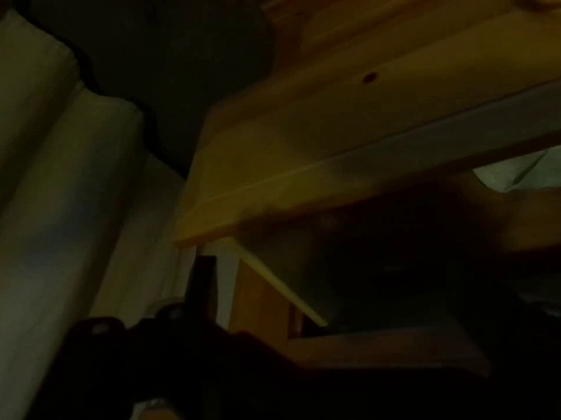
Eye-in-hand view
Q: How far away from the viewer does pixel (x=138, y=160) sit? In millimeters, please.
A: 1066
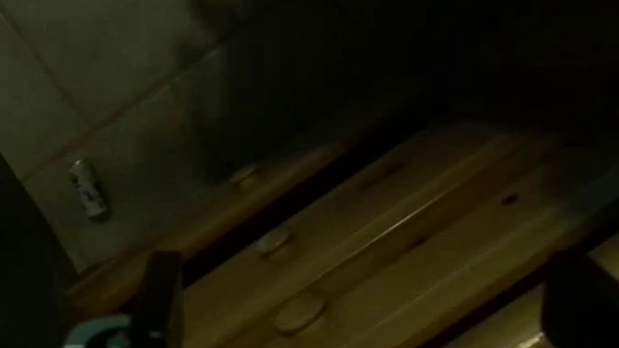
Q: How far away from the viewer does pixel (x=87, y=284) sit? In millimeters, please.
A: 1066
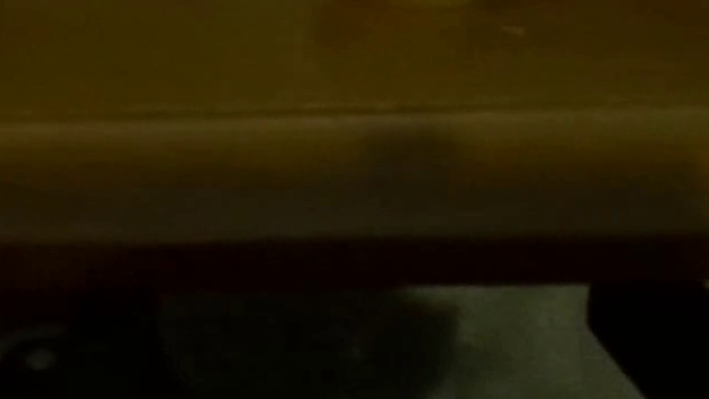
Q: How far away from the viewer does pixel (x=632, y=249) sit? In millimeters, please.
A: 125
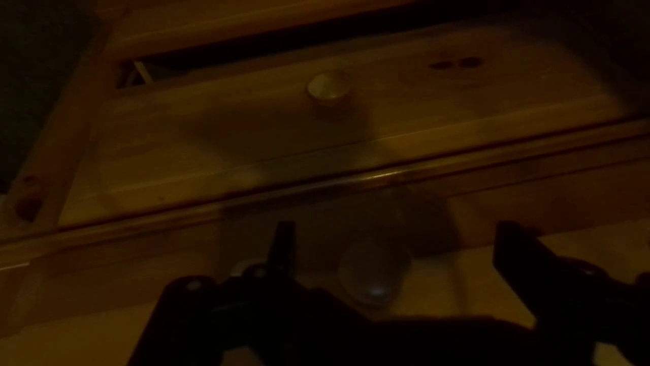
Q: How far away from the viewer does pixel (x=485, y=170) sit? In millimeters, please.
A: 283
